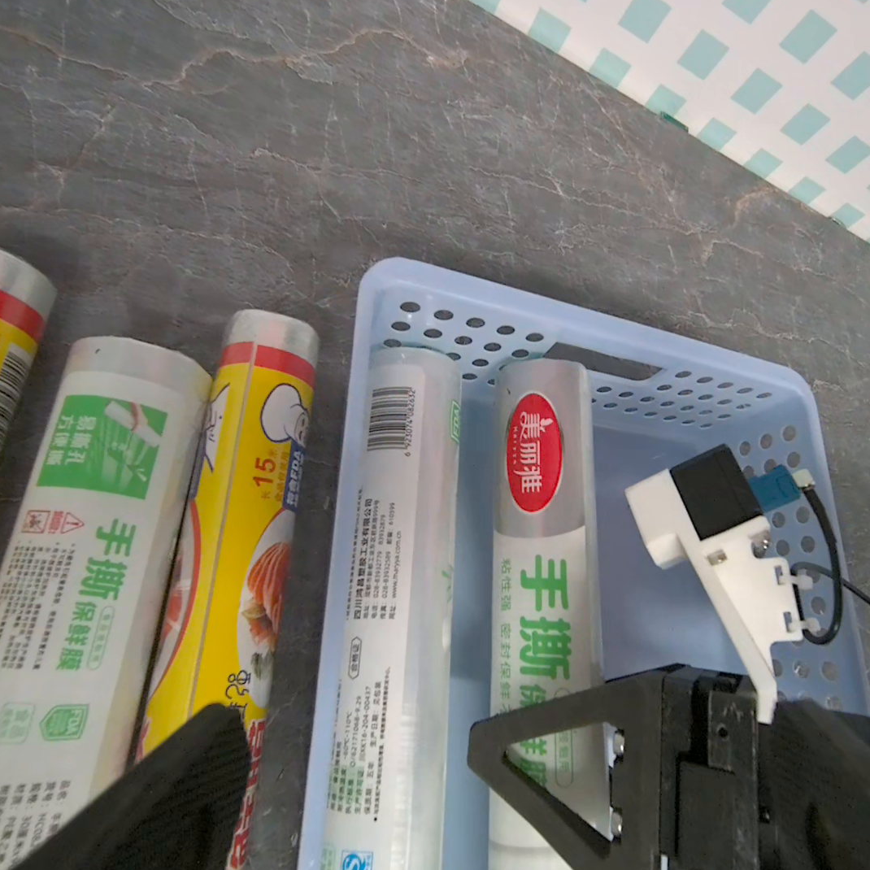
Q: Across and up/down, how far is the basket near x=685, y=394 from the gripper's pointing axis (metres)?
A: 0.106 metres to the right and 0.035 metres down
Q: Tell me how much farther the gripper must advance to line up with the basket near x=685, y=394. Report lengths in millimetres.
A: 223 millimetres
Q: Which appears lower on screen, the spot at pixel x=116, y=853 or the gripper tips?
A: the spot at pixel x=116, y=853
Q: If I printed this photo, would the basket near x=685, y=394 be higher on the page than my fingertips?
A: yes
